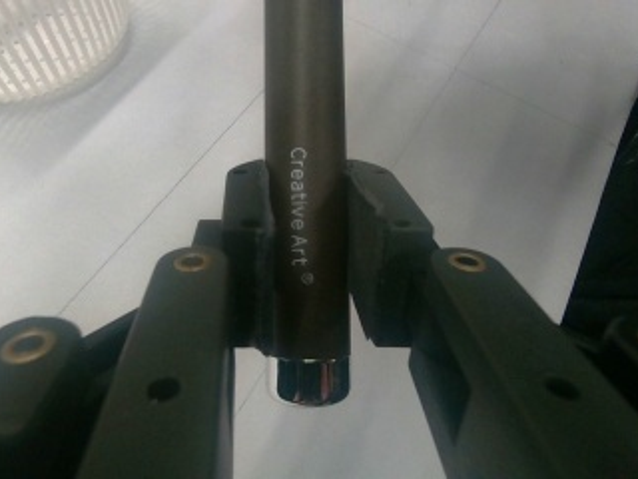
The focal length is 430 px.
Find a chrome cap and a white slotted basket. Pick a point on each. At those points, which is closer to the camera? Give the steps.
Chrome cap: pixel (308, 382), depth: about 9.7 cm
White slotted basket: pixel (4, 50), depth: about 21.2 cm
Depths: 9.7 < 21.2
Closer to the camera: chrome cap
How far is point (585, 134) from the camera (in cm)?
26.4
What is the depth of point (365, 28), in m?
0.29
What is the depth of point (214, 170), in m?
0.24
